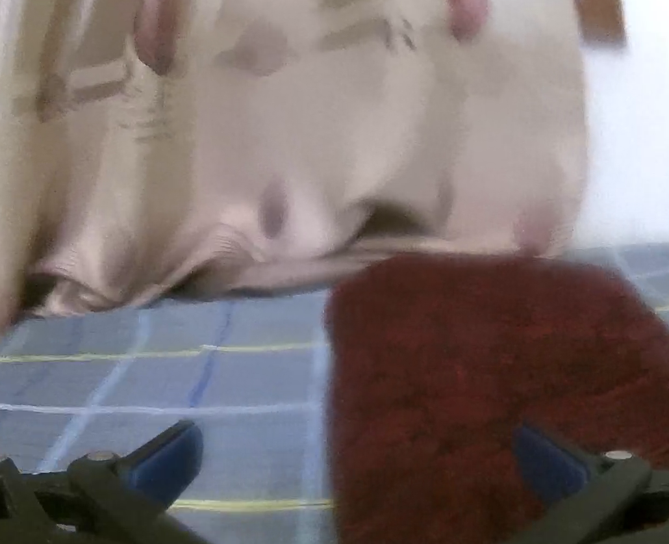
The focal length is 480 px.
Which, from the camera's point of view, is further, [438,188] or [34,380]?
[438,188]

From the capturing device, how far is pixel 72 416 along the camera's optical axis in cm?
36.7

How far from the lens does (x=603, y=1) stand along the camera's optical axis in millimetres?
531

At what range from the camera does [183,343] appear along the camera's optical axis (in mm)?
480

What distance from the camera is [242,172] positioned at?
2.003 ft

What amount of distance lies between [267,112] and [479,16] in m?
0.291

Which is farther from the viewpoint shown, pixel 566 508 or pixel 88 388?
pixel 88 388

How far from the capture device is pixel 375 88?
1.746 ft

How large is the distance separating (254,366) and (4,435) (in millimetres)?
243

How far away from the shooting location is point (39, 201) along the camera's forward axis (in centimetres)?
57.1

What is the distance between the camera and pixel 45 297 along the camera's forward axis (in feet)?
1.919

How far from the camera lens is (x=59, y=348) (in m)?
0.487

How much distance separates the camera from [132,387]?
407 millimetres

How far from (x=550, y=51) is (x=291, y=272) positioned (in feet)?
1.473

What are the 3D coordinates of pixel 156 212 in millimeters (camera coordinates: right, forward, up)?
(-222, 581, 76)

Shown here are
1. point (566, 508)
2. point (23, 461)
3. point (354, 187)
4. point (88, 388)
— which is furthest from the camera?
point (354, 187)

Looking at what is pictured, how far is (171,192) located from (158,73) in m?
0.152

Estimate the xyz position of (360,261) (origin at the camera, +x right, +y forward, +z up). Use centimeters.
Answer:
(3.1, 59.2, 1.3)

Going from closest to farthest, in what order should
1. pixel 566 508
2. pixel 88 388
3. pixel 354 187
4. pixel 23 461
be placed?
pixel 566 508
pixel 23 461
pixel 88 388
pixel 354 187

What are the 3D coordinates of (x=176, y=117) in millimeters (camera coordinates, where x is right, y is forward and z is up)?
(-195, 560, 191)

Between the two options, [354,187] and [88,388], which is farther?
[354,187]

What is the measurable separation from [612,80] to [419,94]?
11.64 inches

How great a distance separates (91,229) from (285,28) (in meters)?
0.347
